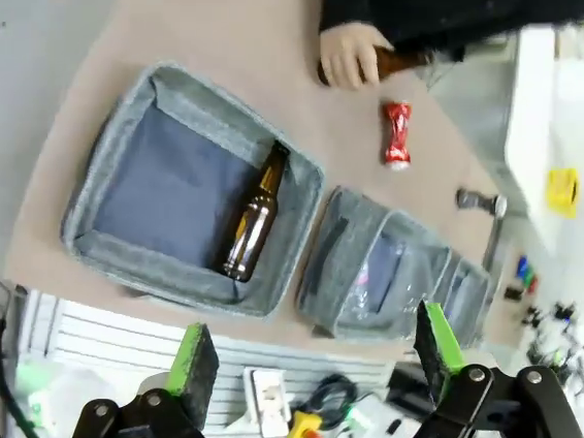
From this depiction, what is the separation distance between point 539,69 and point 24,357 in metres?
2.077

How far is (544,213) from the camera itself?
1993 millimetres

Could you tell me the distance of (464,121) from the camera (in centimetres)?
205.4

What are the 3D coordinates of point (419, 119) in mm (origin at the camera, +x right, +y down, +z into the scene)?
(276, -217, 763)

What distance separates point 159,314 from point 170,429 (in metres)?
0.406

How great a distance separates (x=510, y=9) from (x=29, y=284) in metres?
0.838

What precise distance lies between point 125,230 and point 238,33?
29.9 centimetres

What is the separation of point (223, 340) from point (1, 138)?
92.4cm

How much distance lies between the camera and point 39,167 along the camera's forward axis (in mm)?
341

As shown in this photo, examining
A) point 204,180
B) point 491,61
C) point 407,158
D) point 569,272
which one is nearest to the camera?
point 204,180

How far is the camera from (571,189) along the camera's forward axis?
72.29 inches

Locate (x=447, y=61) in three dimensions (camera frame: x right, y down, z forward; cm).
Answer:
(104.6, -106.8, 223.2)

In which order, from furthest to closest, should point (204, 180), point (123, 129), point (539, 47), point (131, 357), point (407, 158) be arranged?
1. point (539, 47)
2. point (407, 158)
3. point (131, 357)
4. point (204, 180)
5. point (123, 129)

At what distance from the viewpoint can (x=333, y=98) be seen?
0.595m

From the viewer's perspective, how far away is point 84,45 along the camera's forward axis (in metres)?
1.002

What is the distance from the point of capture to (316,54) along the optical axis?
557mm

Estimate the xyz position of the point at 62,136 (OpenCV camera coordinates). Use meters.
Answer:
(-0.252, -0.091, 0.351)

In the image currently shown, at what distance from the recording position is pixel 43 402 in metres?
0.432

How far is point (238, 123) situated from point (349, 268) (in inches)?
10.34

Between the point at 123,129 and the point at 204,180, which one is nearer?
the point at 123,129

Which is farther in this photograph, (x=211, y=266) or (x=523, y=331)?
(x=523, y=331)

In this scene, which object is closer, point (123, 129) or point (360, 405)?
point (123, 129)

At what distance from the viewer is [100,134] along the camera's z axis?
0.377 m
